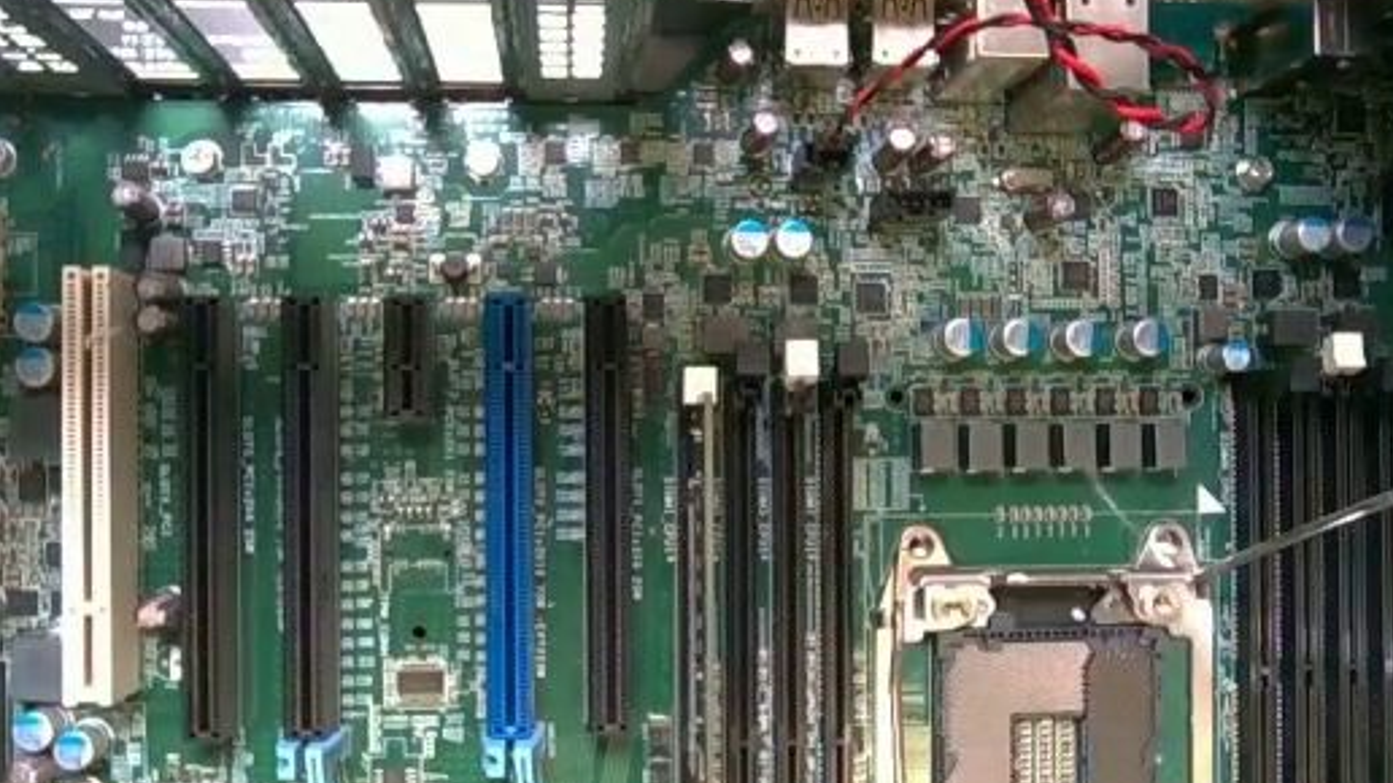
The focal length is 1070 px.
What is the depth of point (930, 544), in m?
0.232
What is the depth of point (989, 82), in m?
0.220
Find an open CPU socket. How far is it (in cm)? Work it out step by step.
Location: (1040, 735)
Edges: (872, 745), (1212, 736)
Size in pixels = sqrt((1212 - 872)^2 + (745 - 736)^2) = 340 px
Actual size: about 7.8 cm
Distance from the camera = focal length * actual size / size in pixels = 1070 * 7.8 / 340 = 24.5 cm
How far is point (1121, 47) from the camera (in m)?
0.205
